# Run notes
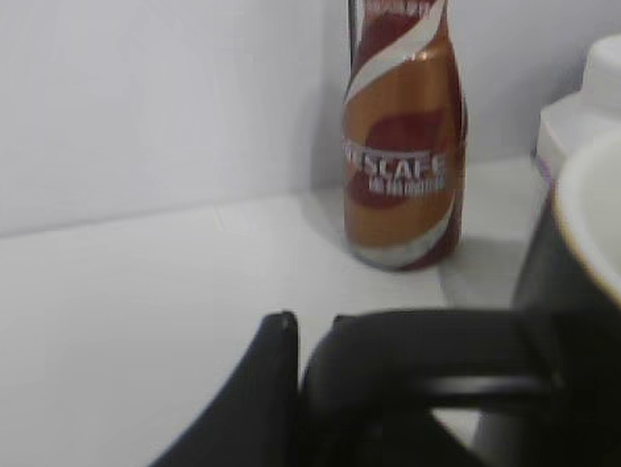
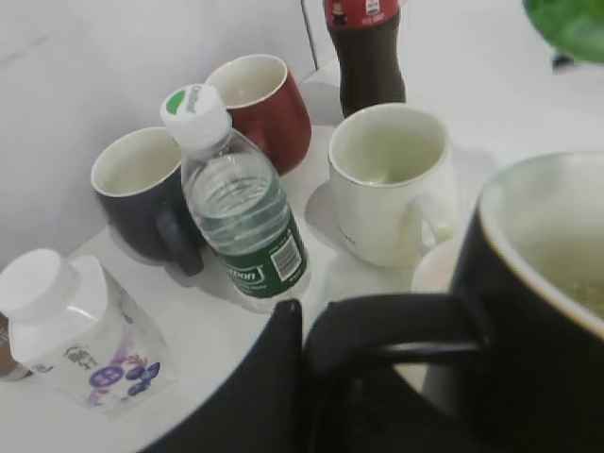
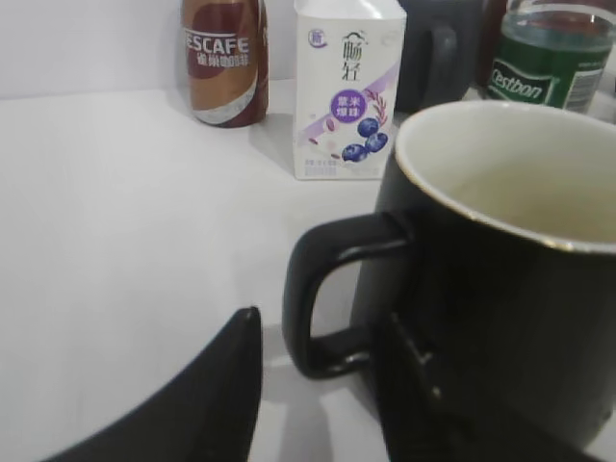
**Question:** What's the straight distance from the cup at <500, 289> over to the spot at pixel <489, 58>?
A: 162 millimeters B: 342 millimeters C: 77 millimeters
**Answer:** B

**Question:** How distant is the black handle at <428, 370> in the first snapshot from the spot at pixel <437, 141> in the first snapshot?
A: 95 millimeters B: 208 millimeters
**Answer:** B

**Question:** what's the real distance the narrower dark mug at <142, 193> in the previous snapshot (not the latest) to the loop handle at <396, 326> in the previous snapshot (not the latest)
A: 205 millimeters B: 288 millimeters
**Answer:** B

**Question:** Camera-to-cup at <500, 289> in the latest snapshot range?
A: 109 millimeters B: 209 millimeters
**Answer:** A

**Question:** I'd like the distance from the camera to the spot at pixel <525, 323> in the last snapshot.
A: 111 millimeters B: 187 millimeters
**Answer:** A

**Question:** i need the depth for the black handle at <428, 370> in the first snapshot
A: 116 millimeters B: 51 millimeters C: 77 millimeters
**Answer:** C

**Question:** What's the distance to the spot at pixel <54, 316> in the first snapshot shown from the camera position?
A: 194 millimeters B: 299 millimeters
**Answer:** B

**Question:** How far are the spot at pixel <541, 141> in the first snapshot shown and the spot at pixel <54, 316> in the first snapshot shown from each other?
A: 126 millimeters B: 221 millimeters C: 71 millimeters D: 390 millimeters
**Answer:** B

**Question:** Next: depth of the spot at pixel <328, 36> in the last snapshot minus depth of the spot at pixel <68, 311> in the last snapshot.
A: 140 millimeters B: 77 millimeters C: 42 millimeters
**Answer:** C

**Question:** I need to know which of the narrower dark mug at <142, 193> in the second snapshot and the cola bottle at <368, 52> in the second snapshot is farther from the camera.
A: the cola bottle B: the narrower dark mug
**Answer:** A

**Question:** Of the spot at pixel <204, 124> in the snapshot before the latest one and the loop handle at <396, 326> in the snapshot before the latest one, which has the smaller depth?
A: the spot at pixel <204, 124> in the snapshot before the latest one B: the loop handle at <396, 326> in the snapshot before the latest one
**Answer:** B

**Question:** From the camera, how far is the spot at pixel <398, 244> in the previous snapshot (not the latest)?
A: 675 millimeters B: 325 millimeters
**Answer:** B

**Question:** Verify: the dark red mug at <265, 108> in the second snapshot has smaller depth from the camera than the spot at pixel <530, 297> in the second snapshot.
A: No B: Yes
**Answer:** A

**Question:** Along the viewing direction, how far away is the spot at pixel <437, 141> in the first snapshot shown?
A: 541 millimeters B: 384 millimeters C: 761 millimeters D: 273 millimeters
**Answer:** D

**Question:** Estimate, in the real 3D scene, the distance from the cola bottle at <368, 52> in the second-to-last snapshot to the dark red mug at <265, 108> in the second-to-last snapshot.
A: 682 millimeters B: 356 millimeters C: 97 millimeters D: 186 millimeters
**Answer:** C

